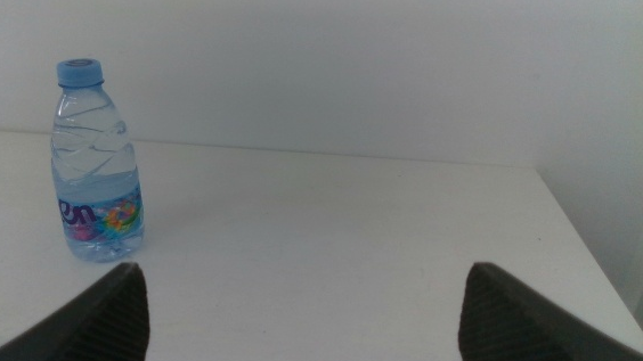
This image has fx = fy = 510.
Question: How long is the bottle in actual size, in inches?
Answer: 6.6

